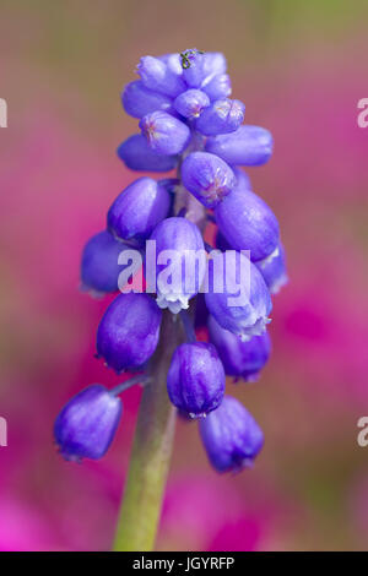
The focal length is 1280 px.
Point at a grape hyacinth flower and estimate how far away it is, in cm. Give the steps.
Location: (179, 283)
Edge pixels: (150, 548), (205, 52)
Span in the image = sqrt((205 - 150)^2 + (548 - 52)^2) = 499 px
Physical span: about 3.2 cm
Depth = focal length * physical span / span in the image = 1280 * 3.2 / 499 = 8.2 cm
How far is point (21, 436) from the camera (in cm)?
11.4
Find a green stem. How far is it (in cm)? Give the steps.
Location: (149, 450)
Edge pixels: (134, 550), (171, 315)
Span in the image = sqrt((171 - 134)^2 + (550 - 315)^2) = 238 px
Physical span: about 1.6 cm
Depth = focal length * physical span / span in the image = 1280 * 1.6 / 238 = 8.6 cm
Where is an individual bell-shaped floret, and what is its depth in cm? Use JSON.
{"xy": [177, 262], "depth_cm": 7.7}
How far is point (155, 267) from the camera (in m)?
0.079
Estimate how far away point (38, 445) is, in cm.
11.4
